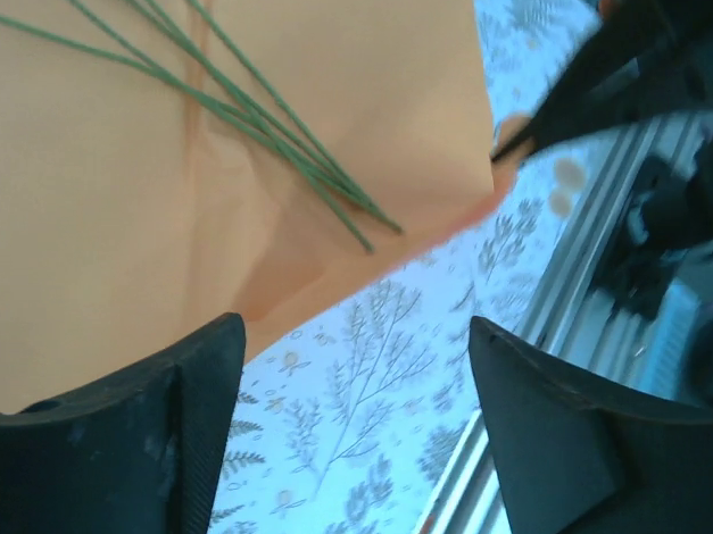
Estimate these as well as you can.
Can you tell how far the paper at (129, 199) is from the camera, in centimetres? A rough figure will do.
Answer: 31 cm
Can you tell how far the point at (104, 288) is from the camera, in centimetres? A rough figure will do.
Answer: 29 cm
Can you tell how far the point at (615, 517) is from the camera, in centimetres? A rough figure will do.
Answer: 7 cm
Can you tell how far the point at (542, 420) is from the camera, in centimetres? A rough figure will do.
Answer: 9 cm
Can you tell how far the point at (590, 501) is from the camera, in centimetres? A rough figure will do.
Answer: 7 cm
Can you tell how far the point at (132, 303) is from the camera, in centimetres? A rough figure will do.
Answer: 29 cm
